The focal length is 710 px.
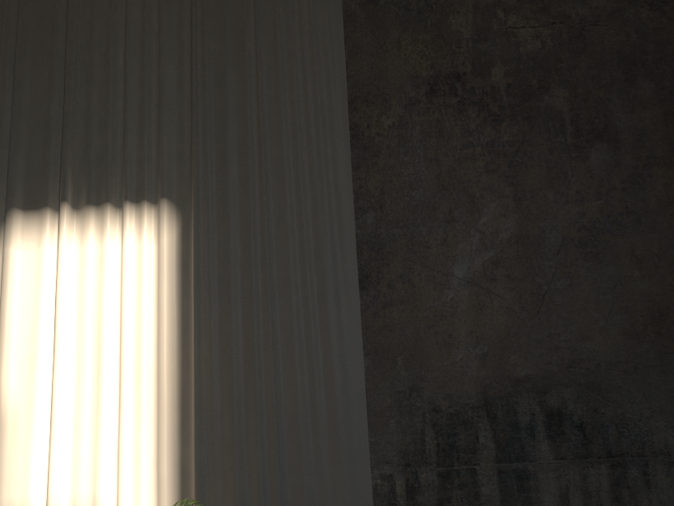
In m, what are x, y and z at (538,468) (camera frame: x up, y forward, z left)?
(-1.97, 6.41, -1.85)

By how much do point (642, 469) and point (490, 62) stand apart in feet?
14.4

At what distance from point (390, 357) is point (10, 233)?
4.05 m

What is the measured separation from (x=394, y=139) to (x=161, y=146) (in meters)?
2.42

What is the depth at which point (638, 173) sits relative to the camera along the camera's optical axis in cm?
733

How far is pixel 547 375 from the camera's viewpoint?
669 cm

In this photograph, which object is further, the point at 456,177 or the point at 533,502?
the point at 456,177

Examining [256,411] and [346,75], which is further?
[346,75]

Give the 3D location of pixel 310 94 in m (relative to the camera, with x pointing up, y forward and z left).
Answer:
(1.63, 7.64, 0.28)

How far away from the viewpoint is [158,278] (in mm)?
7064

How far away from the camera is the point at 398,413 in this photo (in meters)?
6.64

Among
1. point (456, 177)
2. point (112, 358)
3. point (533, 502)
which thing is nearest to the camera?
point (533, 502)

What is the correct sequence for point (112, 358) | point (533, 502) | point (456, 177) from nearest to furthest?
point (533, 502)
point (112, 358)
point (456, 177)

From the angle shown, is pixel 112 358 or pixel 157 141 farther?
pixel 157 141

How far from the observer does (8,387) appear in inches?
265

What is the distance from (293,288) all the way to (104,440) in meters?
2.31

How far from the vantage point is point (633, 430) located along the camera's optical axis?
6485mm

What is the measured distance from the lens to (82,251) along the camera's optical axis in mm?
7204

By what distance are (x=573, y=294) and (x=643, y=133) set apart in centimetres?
188

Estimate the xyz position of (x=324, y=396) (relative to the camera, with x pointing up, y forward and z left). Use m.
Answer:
(-1.35, 6.58, 0.12)

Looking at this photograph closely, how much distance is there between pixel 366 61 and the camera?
7931mm

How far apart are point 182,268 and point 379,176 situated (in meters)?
2.22

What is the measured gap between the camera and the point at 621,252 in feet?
23.2
